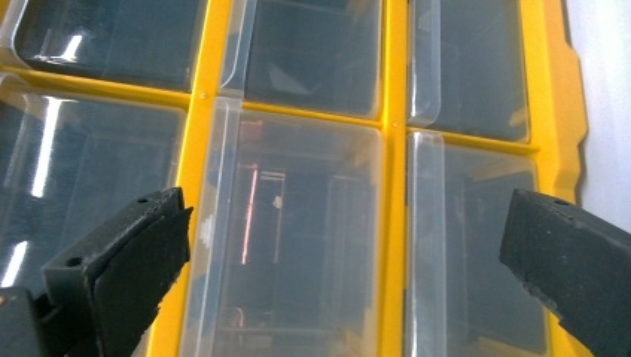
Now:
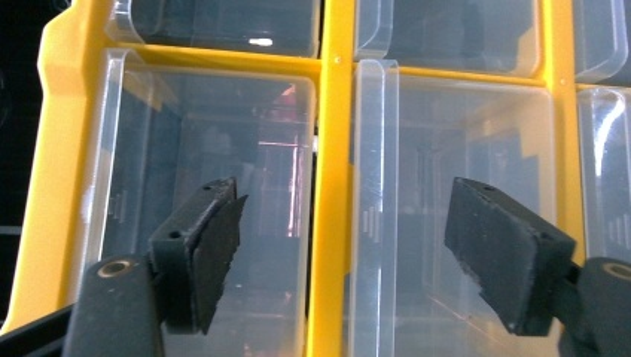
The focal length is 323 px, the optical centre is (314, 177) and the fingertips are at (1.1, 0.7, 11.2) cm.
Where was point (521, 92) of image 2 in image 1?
[361, 131]
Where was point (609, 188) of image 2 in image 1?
[420, 212]
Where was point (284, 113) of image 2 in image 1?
[161, 138]
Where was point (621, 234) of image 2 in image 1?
[427, 250]
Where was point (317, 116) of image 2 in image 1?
[182, 142]
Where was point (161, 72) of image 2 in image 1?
[46, 95]
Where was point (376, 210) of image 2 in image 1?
[209, 222]
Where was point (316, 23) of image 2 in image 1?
[191, 63]
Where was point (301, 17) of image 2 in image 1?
[180, 56]
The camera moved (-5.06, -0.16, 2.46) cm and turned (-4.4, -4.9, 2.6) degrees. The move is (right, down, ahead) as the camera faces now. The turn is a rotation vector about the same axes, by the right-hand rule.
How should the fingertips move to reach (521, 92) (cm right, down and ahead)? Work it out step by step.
Same point in image 1: (361, 131)
Lens distortion: small
Without the rotation = (361, 131) rotated by (4.4, 4.9, -2.6) degrees = (388, 102)
Disparity in x = 388 - 521 = -133 px
Pixels from centre = 388 - 314 = 74 px
Depth = (focal length * move right - pixels from centre * move ahead) / disparity = (323 * (-5.06) - 74 * 2.46) / (-133) = (-1634.38 - 182.04) / (-133) = -1816.42 / (-133) = 13.7 cm
Right of the camera = (x - centre x) * depth / focal length = (521 - 314) * 13.7 / 323 = 8.8 cm
Down from the camera = (y - centre y) * depth / focal length = (92 - 177) * 13.7 / 323 = -3.6 cm
Offset = (right, down, depth) - fingertips = (8.8, -3.6, 13.7) - (1.1, 0.7, 11.2) = (7.7, -4.3, 2.5) cm
Between the fingers? no
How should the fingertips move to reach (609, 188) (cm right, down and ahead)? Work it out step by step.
Same point in image 1: (420, 212)
Lens distortion: small
Without the rotation = (420, 212) rotated by (4.4, 4.9, -2.6) degrees = (452, 182)
Disparity in x = 452 - 609 = -157 px
Pixels from centre = 452 - 314 = 138 px
Depth = (focal length * move right - pixels from centre * move ahead) / disparity = (323 * (-5.06) - 138 * 2.46) / (-157) = (-1634.38 - 339.48) / (-157) = -1973.86 / (-157) = 12.6 cm
Right of the camera ≈ 11.7 cm
Down from the camera ≈ 0.4 cm
Offset = (right, down, depth) - fingertips = (11.7, 0.4, 12.6) - (1.1, 0.7, 11.2) = (10.6, -0.3, 1.4) cm
Between the fingers? no
